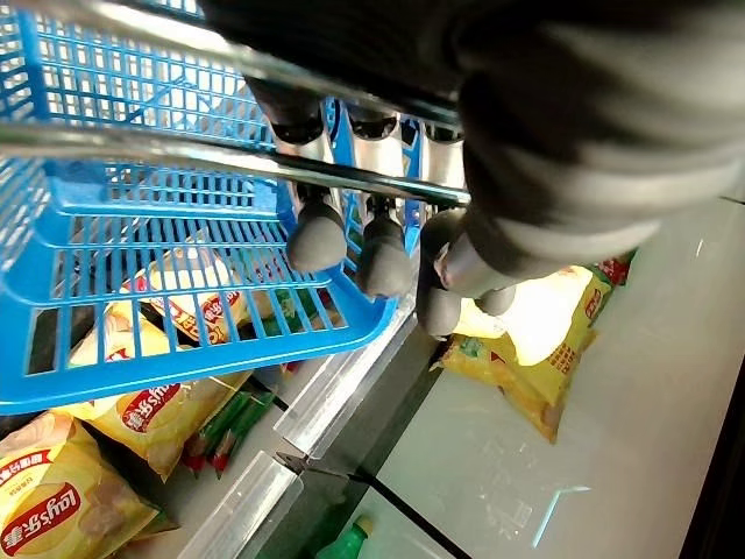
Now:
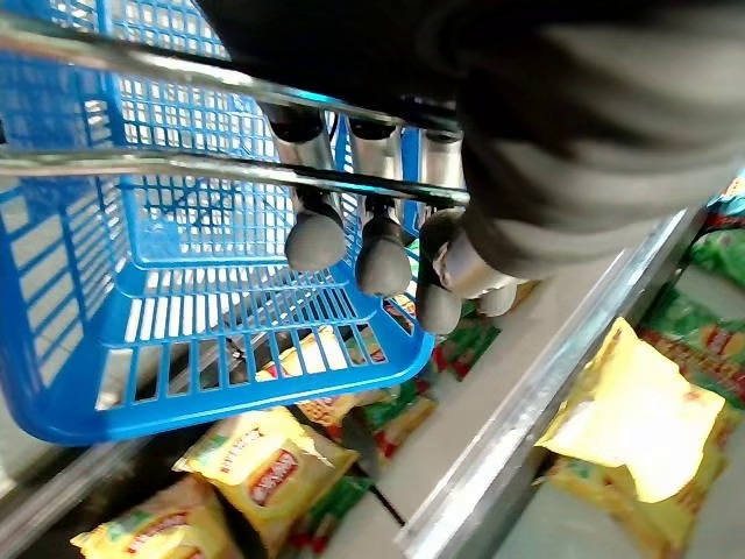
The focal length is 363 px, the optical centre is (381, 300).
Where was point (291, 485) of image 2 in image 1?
[174, 406]
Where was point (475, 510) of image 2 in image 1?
[359, 387]
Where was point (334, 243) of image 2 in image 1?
moved
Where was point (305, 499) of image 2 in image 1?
[195, 419]
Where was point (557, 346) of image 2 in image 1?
hidden
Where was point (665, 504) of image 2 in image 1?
[541, 367]
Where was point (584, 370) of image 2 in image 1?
hidden
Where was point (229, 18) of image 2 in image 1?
on the gripper
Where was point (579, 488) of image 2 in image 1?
[469, 368]
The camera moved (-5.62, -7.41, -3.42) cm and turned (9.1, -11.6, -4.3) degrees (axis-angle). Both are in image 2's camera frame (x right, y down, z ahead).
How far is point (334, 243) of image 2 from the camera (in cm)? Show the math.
Same point in image 1: it moved, so can't triangulate
Depth ≈ 11.6 cm
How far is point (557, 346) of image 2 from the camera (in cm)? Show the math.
Same point in image 1: hidden, so can't triangulate
Depth ≈ 50.7 cm
